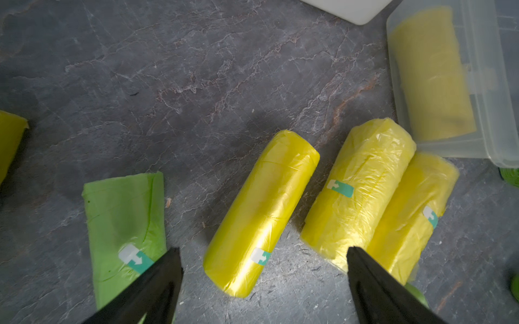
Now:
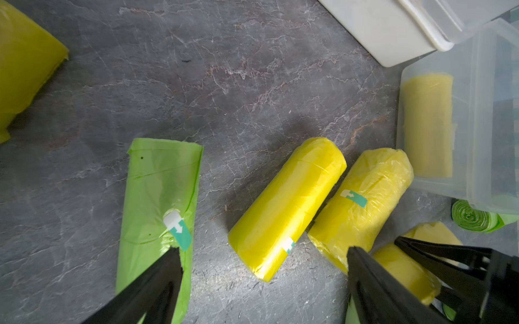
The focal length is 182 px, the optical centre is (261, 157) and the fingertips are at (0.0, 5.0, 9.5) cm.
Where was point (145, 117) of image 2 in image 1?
[108, 157]
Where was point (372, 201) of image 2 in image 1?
[360, 187]
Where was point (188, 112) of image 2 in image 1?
[146, 142]
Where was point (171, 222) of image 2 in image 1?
[127, 256]
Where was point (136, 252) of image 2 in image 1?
[101, 289]
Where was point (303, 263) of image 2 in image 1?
[303, 265]
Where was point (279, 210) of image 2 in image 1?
[245, 221]
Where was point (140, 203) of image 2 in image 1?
[97, 243]
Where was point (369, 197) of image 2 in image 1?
[356, 184]
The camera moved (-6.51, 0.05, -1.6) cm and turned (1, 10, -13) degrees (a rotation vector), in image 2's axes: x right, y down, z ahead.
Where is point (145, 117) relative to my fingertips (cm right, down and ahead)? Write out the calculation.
Same point in image 1: (108, 157)
Lens distortion: small
Corrected for the turn = (108, 157) rotated by (-1, -10, 13) degrees = (49, 116)
Parallax in x = 49 - 145 = -96 px
Pixels from centre = 49 - 261 = -212 px
Depth = (focal length * move right - pixels from centre * move ahead) / parallax = (182 * (-6.51) - (-212) * (-1.6)) / (-96) = (-1184.82 - 339.2) / (-96) = -1524.02 / (-96) = 15.9 cm
Right of the camera ≈ -10.2 cm
Down from the camera ≈ -3.3 cm
Offset = (right, down, depth) - fingertips = (-10.2, -3.3, 15.9) - (0.0, 5.0, 9.5) = (-10.2, -8.3, 6.4) cm
If I closed now, would that point be between the fingertips? no
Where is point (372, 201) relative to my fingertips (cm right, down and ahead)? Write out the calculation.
Same point in image 1: (360, 187)
Lens distortion: small
Corrected for the turn = (360, 187) rotated by (-1, -10, 13) degrees = (314, 205)
Parallax in x = 314 - 372 = -58 px
Pixels from centre = 314 - 261 = 53 px
Depth = (focal length * move right - pixels from centre * move ahead) / parallax = (182 * (-6.51) - 53 * (-1.6)) / (-58) = (-1184.82 - (-84.8)) / (-58) = -1100.02 / (-58) = 19.0 cm
Right of the camera ≈ 11.5 cm
Down from the camera ≈ 4.3 cm
Offset = (right, down, depth) - fingertips = (11.5, 4.3, 19.0) - (0.0, 5.0, 9.5) = (11.5, -0.7, 9.5) cm
If I closed now, would that point be between the fingertips? no
